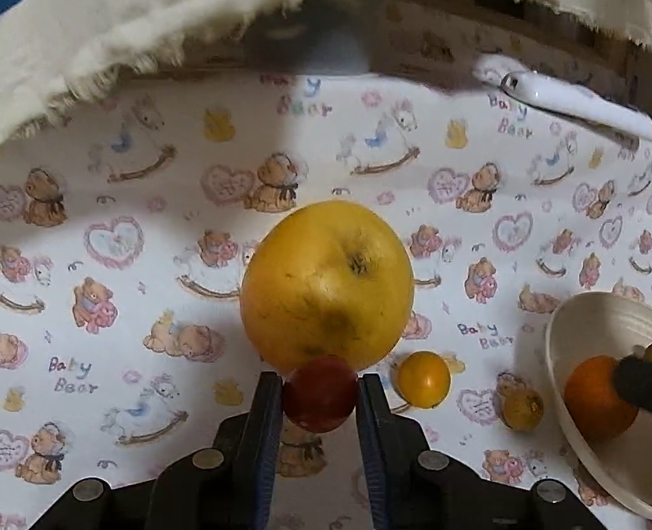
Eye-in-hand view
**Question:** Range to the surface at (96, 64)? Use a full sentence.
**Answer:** The surface at (96, 64) has a depth from the camera of 7.2 cm.

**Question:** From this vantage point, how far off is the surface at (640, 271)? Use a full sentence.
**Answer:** The surface at (640, 271) sits 31.2 cm from the camera.

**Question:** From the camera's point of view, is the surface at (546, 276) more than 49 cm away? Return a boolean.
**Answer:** False

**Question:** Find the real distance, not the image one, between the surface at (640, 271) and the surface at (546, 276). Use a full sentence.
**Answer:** The surface at (640, 271) and the surface at (546, 276) sit about 13.7 cm from each other.

